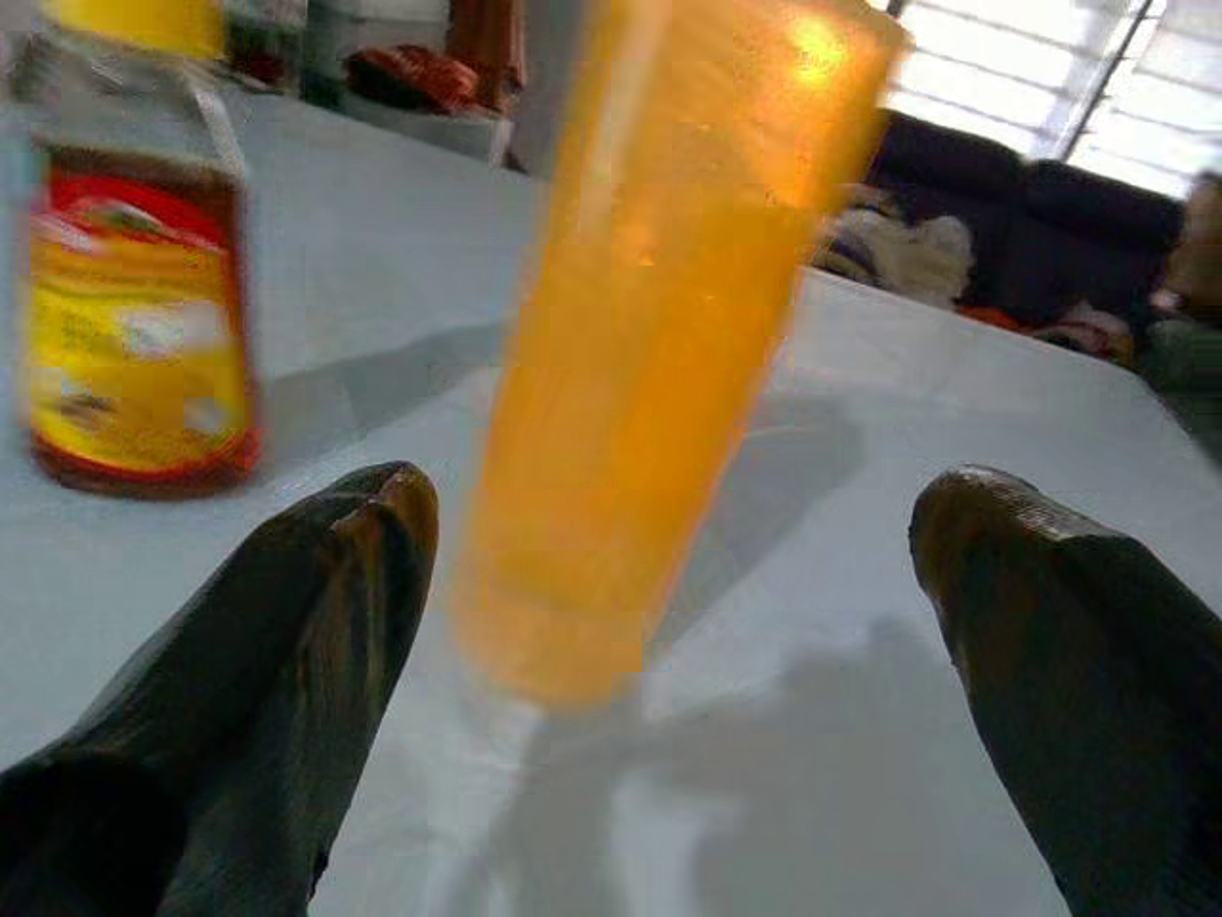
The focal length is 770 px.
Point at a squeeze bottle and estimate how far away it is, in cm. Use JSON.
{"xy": [650, 344], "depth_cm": 14.8}
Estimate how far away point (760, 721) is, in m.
0.200
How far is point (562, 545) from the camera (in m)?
0.171
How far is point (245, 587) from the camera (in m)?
0.066
